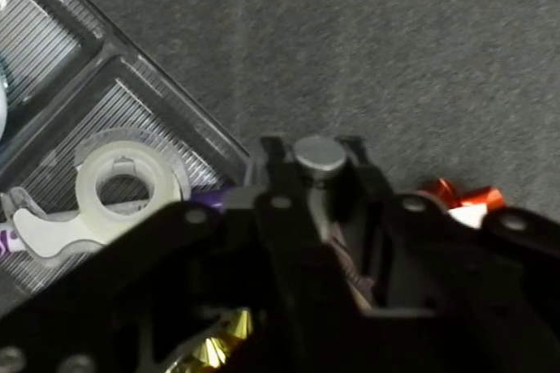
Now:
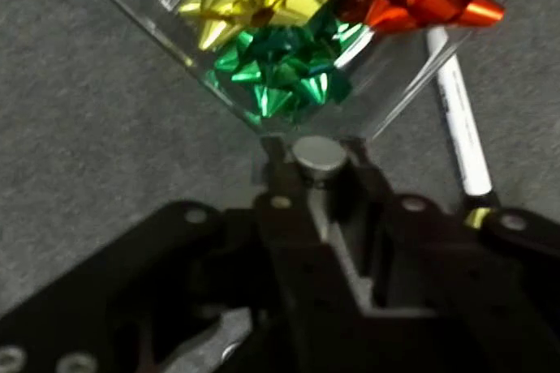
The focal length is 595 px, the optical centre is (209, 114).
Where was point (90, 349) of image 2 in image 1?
on the gripper
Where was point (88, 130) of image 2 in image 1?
out of view
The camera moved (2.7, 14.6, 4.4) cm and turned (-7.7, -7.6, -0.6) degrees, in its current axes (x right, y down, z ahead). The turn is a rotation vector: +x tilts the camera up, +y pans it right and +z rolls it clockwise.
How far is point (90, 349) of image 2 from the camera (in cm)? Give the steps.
Same point in image 1: it moves with the camera, so can't triangulate
Depth by eye ~ 8.5 cm
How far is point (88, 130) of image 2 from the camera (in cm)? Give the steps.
Same point in image 1: out of view, so can't triangulate
Depth by eye ~ 28.9 cm
